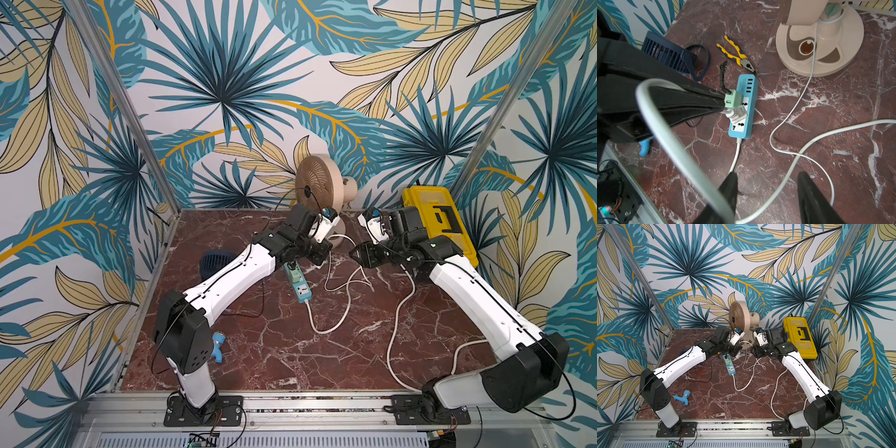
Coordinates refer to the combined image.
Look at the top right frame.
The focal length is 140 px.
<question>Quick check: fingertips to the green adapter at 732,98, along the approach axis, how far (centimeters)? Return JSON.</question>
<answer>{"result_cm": 21.8}</answer>
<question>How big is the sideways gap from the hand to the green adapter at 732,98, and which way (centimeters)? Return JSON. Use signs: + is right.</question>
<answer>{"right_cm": -8.0}</answer>
